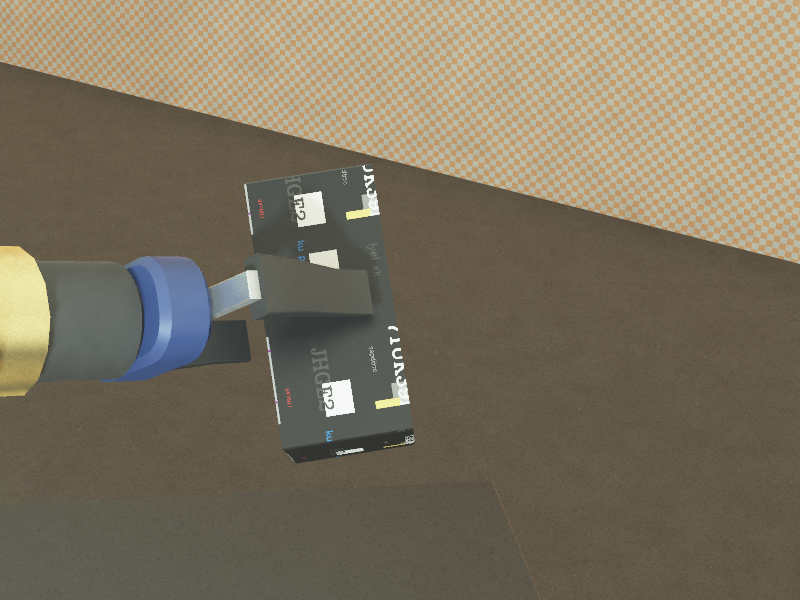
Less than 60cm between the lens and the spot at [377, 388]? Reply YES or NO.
NO.
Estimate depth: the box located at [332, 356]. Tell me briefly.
The box located at [332, 356] is at a depth of 76.9cm.
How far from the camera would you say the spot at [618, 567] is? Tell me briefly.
Seen from the camera, the spot at [618, 567] lies at a depth of 228.0cm.
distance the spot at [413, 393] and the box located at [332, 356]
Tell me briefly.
Straight-line distance, the spot at [413, 393] to the box located at [332, 356]: 190.9cm.
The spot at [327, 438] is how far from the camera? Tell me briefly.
The spot at [327, 438] is at a depth of 76.2cm.
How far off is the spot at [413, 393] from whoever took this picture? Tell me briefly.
In this image, the depth of the spot at [413, 393] is roughly 267.3cm.
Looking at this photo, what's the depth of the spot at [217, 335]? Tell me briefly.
The camera sees the spot at [217, 335] at a depth of 82.3cm.
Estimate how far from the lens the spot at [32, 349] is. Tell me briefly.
In this image, the depth of the spot at [32, 349] is roughly 67.4cm.
